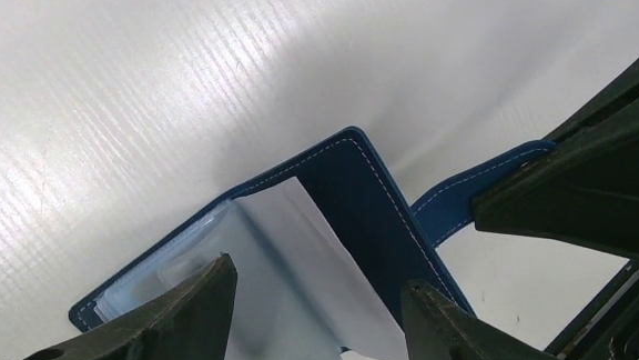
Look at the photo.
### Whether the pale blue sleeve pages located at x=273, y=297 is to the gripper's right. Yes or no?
No

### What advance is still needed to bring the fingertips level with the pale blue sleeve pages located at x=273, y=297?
0.021 m

